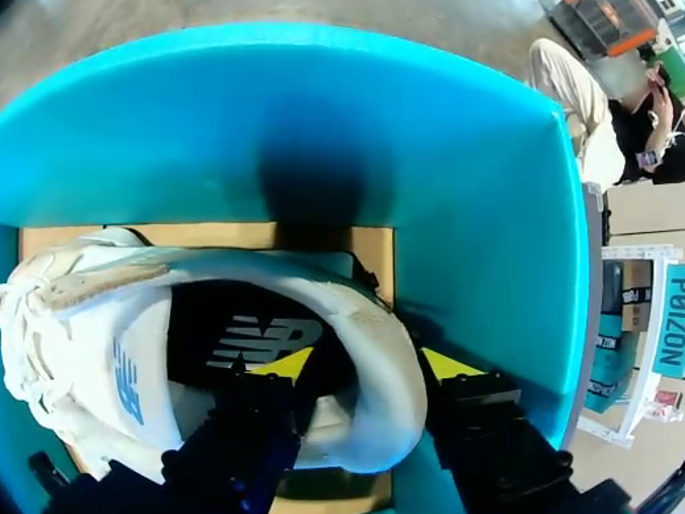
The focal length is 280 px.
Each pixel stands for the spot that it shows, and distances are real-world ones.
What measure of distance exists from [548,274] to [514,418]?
43 mm

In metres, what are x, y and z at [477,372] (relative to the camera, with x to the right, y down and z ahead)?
(0.047, 0.042, 0.085)

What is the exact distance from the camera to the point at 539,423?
0.199 feet

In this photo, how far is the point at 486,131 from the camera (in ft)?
0.213

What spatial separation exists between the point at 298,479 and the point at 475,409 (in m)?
0.188

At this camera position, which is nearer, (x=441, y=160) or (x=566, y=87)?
(x=441, y=160)

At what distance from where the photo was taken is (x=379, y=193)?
120mm

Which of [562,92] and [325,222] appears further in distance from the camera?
[562,92]

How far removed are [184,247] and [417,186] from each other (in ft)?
0.474

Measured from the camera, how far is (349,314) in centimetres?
8.0

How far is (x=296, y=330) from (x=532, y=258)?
0.348 ft

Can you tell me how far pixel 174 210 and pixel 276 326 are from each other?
3.30 inches

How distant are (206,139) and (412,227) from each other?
120 millimetres

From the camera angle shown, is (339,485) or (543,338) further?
(339,485)

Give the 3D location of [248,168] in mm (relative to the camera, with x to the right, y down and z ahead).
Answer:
(-34, -31, 92)

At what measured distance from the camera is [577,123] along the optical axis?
789mm

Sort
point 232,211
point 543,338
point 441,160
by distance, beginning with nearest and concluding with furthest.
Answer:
1. point 543,338
2. point 441,160
3. point 232,211

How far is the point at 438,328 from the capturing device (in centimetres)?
13.0

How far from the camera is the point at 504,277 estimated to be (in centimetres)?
8.2

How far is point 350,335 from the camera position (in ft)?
0.257

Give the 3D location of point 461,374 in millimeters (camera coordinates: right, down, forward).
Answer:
(40, 41, 83)

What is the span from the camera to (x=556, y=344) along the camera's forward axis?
0.059 meters

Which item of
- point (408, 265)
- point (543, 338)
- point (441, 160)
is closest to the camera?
point (543, 338)
